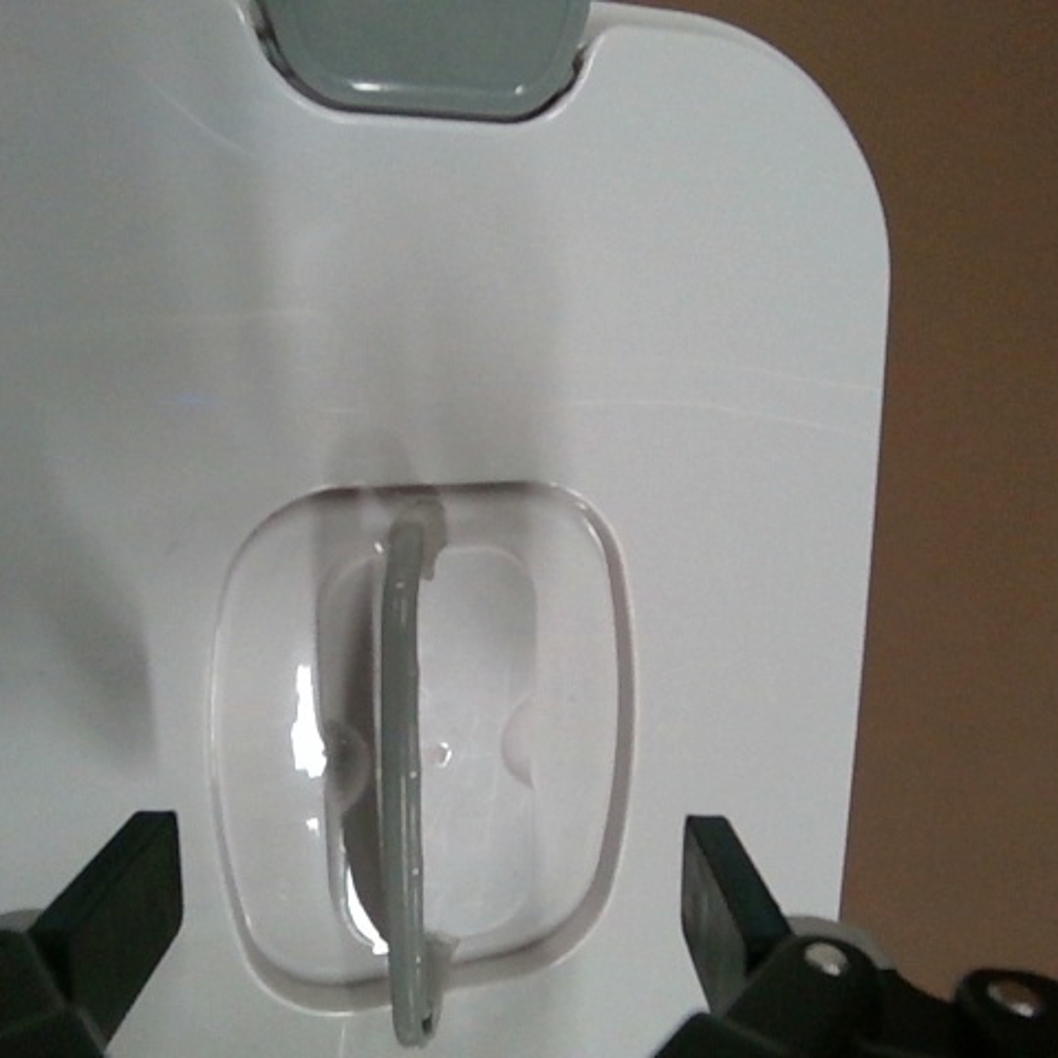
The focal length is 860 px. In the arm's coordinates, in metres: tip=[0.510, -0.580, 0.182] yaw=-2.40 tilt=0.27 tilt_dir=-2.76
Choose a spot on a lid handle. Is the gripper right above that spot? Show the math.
Lid handle: pixel (404, 748)
Spot straight below the gripper: (403, 783)
Offset right in the picture: about 0.001 m
Offset up in the picture: about 0.009 m
Picture right, in the arm's axes = (cos(yaw), sin(yaw)) = (cos(-2.40), sin(-2.40)) = (-0.737, -0.675)
Picture up, in the arm's axes = (-sin(yaw), cos(yaw)) = (0.675, -0.737)
Move = offset right * picture right + offset up * picture up = 0.001 * (-0.737, -0.675) + 0.009 * (0.675, -0.737) = (0.005, -0.007) m
Target = tip + move = (0.510, -0.580) + (0.005, -0.007) = (0.515, -0.587) m
Length of the move = sqrt(0.005^2 + (-0.007)^2) = 0.009 m
Lined up (within 0.02 m)? 0.009 < 0.02, so yes
